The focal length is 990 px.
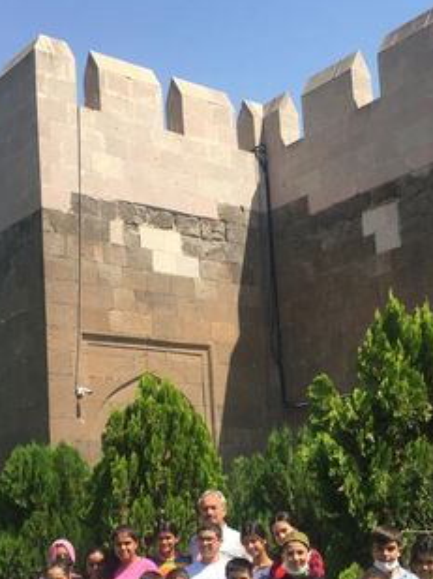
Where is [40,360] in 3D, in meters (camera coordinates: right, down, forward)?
(-2.09, 0.85, 11.83)

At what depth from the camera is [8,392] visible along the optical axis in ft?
40.5

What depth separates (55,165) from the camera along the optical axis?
12.4 meters

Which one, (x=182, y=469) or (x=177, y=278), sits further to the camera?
(x=177, y=278)

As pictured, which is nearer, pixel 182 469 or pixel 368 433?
pixel 368 433

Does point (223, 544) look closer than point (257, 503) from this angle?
Yes

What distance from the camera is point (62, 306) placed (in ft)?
39.3

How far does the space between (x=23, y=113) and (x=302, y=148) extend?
387cm

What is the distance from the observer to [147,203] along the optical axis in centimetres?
1309

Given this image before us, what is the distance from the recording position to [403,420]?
7.17m

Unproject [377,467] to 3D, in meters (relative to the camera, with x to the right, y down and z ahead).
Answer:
(1.16, 1.28, 7.05)

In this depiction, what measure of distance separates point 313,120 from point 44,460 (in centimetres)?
612

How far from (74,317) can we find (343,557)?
580 cm

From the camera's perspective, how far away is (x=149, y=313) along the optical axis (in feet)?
42.0

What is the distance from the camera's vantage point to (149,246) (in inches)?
512

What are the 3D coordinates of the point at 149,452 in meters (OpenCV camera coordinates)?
(-0.66, 1.60, 9.65)

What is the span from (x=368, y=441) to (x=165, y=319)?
6.07 m

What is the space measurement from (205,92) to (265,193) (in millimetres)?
1649

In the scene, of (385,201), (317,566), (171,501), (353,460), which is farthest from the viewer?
(385,201)

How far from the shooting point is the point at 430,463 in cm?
707

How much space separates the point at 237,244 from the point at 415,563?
8912 mm

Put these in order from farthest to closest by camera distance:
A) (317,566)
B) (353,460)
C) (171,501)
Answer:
1. (171,501)
2. (353,460)
3. (317,566)

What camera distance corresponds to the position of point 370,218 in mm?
12981
